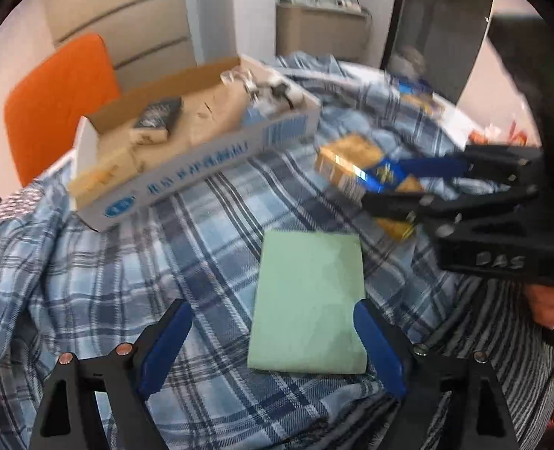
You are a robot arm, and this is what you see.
Is it the surface at <81, 257> or the surface at <443, 142> that's farther from the camera?
Answer: the surface at <443, 142>
Check if the surface at <300, 311> is closer to camera than the surface at <413, 64>. Yes or no?
Answer: yes
What distance is the surface at <347, 317> from the camera at? Roughly is fine.
Answer: 130 mm
Tell me by how much the surface at <209, 66> is farther from the camera than the surface at <268, 211>. Roughly is fine.
Answer: 84 mm
If you measured straight from the surface at <268, 211> to the surface at <443, 142> with a ruler, what would you get? Roughly is fine.
Answer: 236 mm
Measure the straight-line distance from the surface at <413, 64> to the surface at <347, 317>. Roughly is fine.
Answer: 2462 mm
